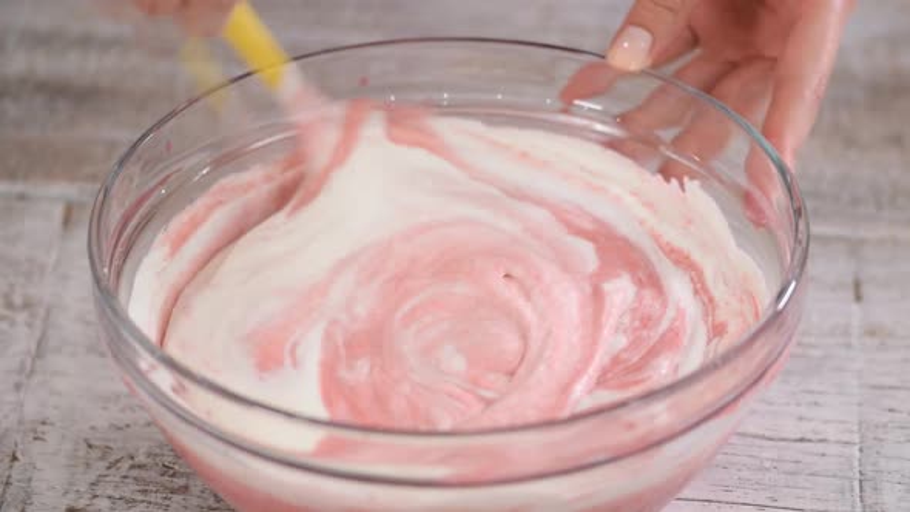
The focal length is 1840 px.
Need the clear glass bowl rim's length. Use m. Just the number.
0.230
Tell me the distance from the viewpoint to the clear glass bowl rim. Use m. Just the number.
0.552
